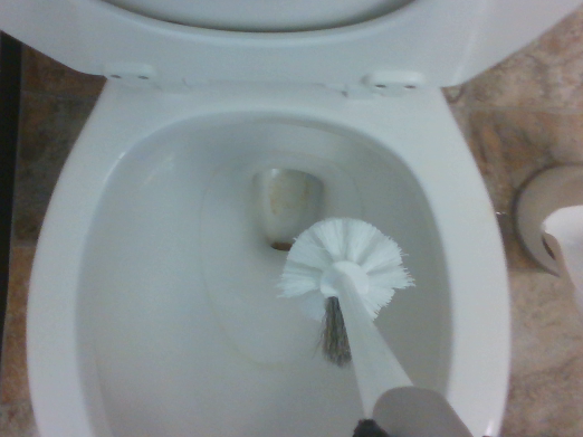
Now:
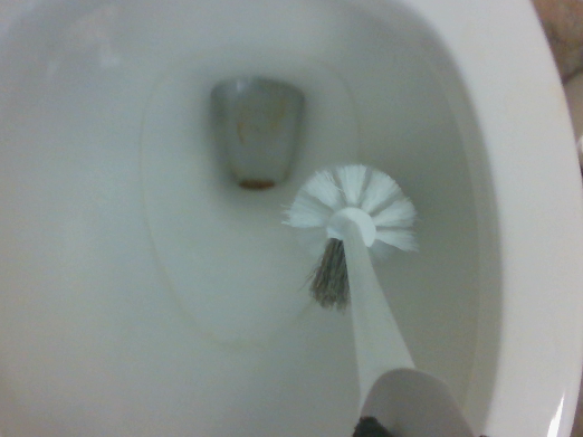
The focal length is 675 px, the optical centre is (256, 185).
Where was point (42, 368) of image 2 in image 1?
[129, 374]
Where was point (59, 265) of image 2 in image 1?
[142, 302]
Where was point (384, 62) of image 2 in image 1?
[377, 171]
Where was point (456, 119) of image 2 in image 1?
[418, 217]
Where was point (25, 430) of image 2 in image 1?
[116, 417]
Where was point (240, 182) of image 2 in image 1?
[272, 244]
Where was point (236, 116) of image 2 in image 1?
[270, 194]
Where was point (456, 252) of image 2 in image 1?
[418, 306]
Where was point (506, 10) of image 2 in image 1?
[449, 152]
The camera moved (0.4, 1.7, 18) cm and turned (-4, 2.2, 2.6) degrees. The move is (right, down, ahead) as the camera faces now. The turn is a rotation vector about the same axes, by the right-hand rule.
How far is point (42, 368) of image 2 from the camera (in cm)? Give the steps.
Same point in image 1: (129, 374)
Lens distortion: small
Without the rotation = (129, 374) rotated by (4, -2.2, -2.6) degrees = (112, 331)
Disparity in x = 112 - 42 = 70 px
Pixels from centre = 112 - 256 = -144 px
Depth = (focal length × move right - pixels from centre × move ahead) / disparity = (675 × 0.4 - (-144) × 18) / 70 = (270 - (-2592)) / 70 = 2862 / 70 = 40.9 cm
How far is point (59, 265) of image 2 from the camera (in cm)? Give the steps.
Same point in image 1: (142, 302)
Lens distortion: small
Without the rotation = (142, 302) rotated by (4, -2.2, -2.6) degrees = (121, 260)
Disparity in x = 121 - 59 = 62 px
Pixels from centre = 121 - 256 = -135 px
Depth = (focal length × move right - pixels from centre × move ahead) / disparity = (675 × 0.4 - (-135) × 18) / 62 = (270 - (-2430)) / 62 = 2700 / 62 = 43.5 cm
